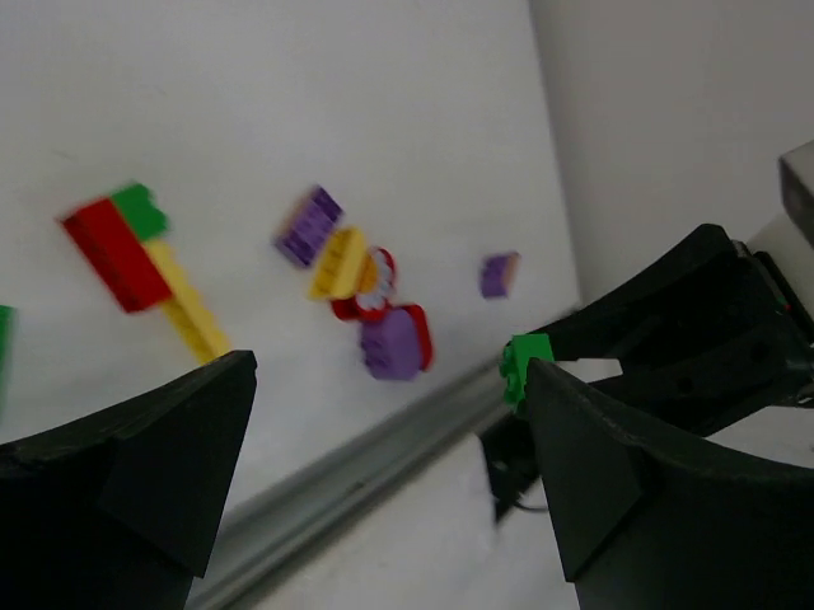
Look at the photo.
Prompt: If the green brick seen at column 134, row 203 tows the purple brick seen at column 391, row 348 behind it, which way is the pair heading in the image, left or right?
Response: left

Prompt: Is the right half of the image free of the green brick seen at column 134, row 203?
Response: yes

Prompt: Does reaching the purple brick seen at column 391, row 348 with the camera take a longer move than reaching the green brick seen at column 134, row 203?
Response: yes

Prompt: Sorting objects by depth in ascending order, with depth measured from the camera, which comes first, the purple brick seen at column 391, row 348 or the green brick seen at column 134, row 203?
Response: the green brick

